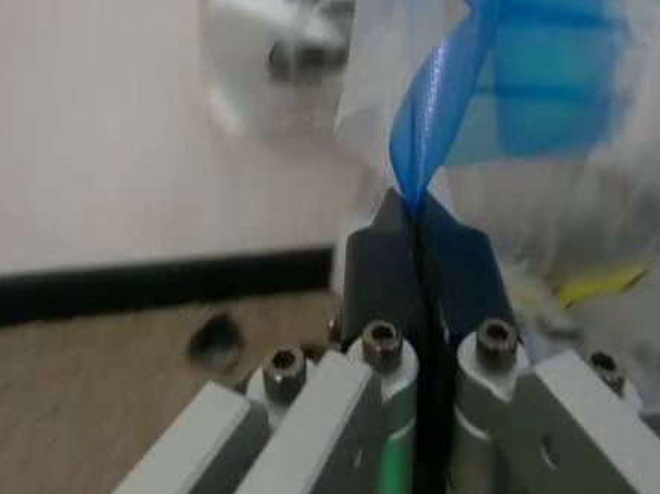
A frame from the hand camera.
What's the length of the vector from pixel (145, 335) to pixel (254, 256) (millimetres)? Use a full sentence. The actual distance between pixel (145, 335) and pixel (254, 256) is close to 131 millimetres.
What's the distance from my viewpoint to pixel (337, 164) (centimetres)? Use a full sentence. Along the camera's viewing axis, pixel (337, 164) is 52.5 centimetres out.
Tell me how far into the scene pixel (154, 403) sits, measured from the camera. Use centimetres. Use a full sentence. Measured from the camera, pixel (154, 403) is 49.2 centimetres away.
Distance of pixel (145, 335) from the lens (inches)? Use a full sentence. The distance from the camera to pixel (145, 335) is 21.3 inches.
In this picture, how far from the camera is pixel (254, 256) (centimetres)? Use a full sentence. Pixel (254, 256) is at a depth of 56.3 centimetres.
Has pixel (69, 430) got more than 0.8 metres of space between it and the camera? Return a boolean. False
